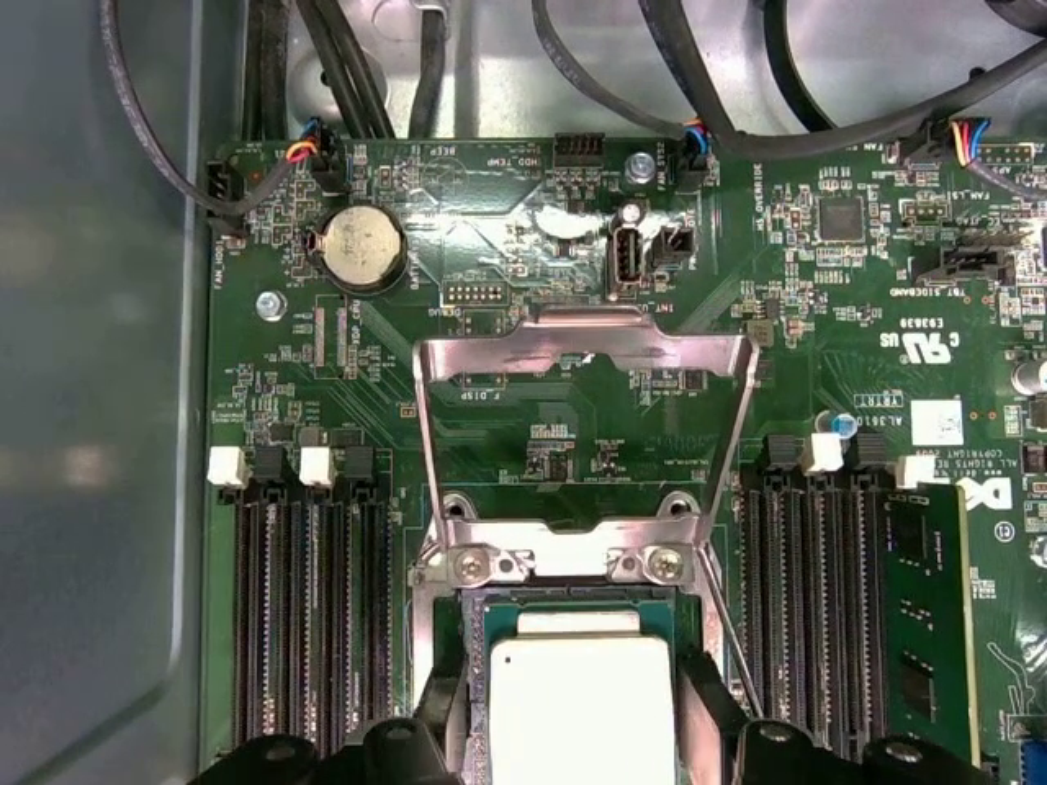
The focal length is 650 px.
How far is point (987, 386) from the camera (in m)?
0.16
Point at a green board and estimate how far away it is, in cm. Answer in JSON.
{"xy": [808, 246], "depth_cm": 16.6}
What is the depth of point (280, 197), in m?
0.17
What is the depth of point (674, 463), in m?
0.16
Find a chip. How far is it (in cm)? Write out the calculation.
Pixel: (841, 219)
Opposite edges: (818, 219), (862, 219)
Apparent span = 862 - 818 = 44 px
Real span ≈ 1.1 cm
Depth = focal length * real span / apparent span = 650 * 1.1 / 44 = 16.3 cm
